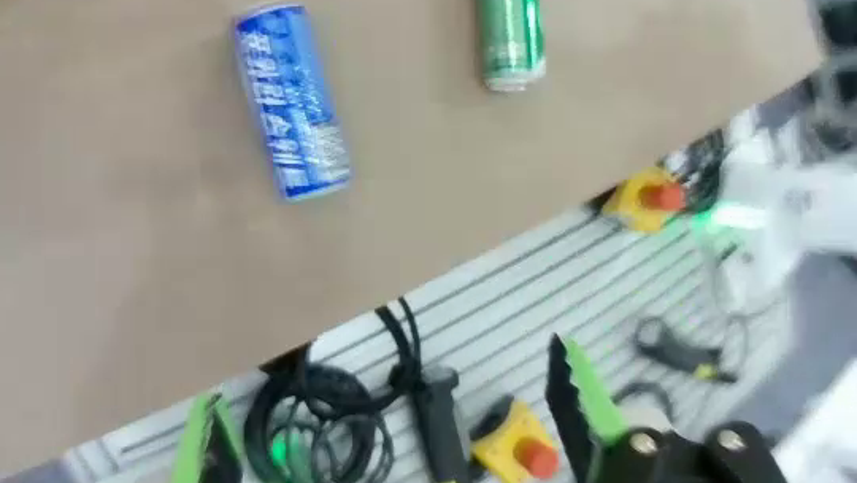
Side to side, the width of the blue can near 276,54 is about 2.0 in.
From where the picture was taken, the blue can near 276,54 is about 14.5 in away.
In real life, the blue can near 276,54 is about 5.2 in long.
